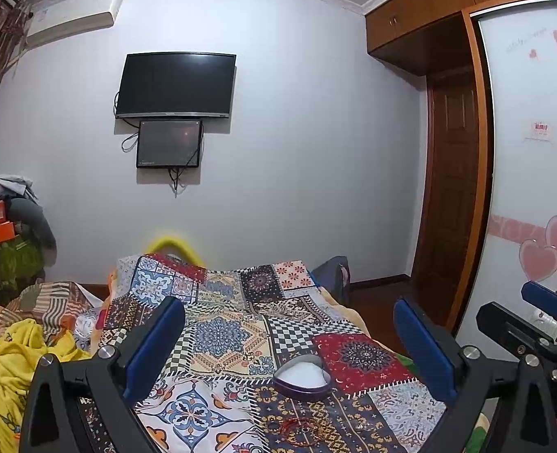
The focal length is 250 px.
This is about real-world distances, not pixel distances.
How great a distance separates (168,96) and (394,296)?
2266 millimetres

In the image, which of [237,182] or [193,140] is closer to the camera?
[193,140]

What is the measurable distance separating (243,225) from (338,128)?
3.195 ft

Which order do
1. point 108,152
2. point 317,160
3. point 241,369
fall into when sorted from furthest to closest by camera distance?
point 317,160 → point 108,152 → point 241,369

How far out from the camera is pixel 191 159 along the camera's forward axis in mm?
1379

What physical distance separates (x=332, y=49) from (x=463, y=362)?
2.07 m

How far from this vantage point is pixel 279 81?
149.7 cm

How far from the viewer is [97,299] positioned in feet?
2.62

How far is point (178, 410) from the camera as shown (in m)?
0.27

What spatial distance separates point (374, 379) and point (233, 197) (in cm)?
136.9

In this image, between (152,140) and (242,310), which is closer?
(242,310)

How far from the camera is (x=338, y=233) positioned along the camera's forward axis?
187.7 cm

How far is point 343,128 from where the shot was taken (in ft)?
5.61

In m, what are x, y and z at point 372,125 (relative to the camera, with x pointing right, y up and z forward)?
(0.733, 0.803, 1.779)

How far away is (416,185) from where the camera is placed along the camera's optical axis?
205.1cm

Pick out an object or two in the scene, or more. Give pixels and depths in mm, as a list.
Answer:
- heart-shaped box (303, 378): 380 mm

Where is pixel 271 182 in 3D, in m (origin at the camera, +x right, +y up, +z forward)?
(-0.044, 0.288, 1.636)

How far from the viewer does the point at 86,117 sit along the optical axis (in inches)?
45.19
